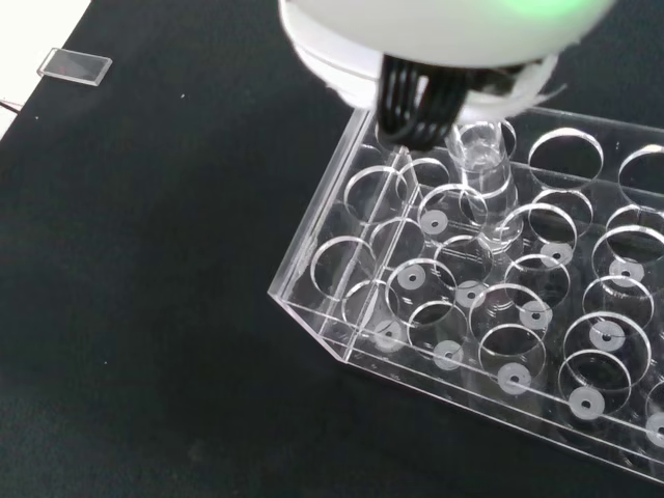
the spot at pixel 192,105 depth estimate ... 0.325 m
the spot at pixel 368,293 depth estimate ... 0.246 m
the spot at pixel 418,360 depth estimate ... 0.235 m
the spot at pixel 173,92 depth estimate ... 0.332 m
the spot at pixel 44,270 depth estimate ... 0.305 m
